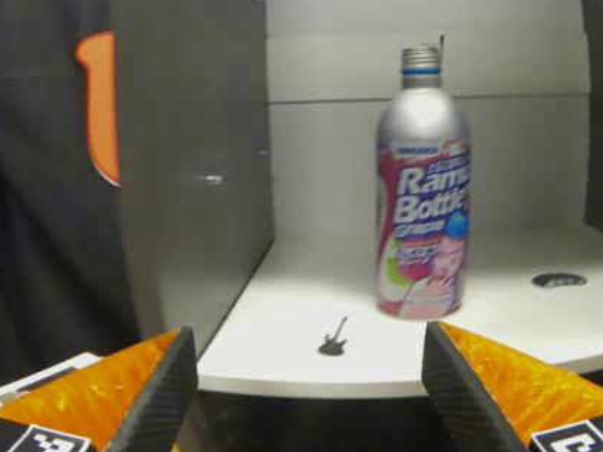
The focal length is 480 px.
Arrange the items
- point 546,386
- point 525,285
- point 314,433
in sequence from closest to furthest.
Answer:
point 546,386
point 525,285
point 314,433

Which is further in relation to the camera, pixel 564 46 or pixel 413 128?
pixel 564 46

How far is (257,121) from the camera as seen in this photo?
1.308 feet

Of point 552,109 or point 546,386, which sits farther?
point 552,109

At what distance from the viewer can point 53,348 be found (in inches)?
32.06

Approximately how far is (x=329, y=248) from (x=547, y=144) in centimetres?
25.4

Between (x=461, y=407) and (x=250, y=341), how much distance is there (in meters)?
0.196

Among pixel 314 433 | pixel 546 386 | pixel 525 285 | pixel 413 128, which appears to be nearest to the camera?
pixel 546 386

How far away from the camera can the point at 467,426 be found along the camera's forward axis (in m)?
0.109

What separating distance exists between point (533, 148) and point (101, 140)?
0.587 meters

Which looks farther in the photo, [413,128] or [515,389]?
[413,128]

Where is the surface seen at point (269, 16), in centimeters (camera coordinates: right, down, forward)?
(-3.3, -22.5, 40.6)

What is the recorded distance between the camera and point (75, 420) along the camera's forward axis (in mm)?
97

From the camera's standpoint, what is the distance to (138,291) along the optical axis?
0.218 meters

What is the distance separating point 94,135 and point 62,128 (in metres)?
0.077

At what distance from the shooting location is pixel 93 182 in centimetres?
69.3

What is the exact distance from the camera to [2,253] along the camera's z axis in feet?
2.486

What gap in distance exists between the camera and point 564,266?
35.8 cm

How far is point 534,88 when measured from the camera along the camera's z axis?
0.410 meters

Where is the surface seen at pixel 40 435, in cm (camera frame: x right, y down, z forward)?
(-5.6, 5.6, 8.2)

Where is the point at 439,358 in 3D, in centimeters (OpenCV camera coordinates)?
(4.2, 4.9, 13.8)

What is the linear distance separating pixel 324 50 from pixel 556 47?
9.53 inches

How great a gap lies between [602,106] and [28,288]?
93.8 cm
